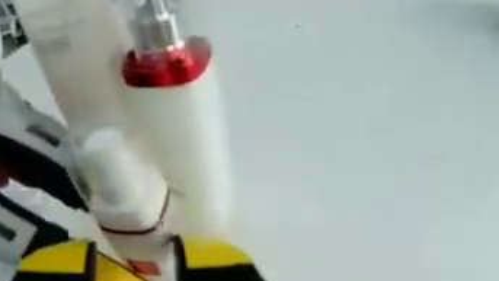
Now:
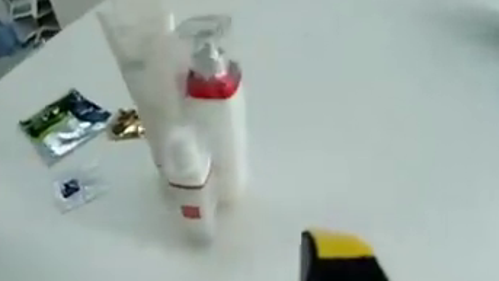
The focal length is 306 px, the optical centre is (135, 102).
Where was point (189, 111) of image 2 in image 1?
[134, 106]
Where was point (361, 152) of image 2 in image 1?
[378, 162]
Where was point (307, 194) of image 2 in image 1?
[313, 224]
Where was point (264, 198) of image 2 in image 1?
[252, 233]
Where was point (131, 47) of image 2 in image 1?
[48, 20]
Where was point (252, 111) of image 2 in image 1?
[234, 118]
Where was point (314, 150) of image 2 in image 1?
[318, 164]
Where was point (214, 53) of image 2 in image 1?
[162, 11]
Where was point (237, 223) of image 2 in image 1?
hidden
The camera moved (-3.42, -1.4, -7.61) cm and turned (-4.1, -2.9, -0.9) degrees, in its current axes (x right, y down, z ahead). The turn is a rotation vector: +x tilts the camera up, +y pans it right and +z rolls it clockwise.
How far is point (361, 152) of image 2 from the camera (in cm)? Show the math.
Same point in image 1: (378, 162)
Lens distortion: too large to triangulate
Depth ≈ 25.3 cm
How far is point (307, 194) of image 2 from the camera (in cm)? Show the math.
Same point in image 1: (313, 224)
Lens distortion: too large to triangulate
Depth ≈ 24.3 cm
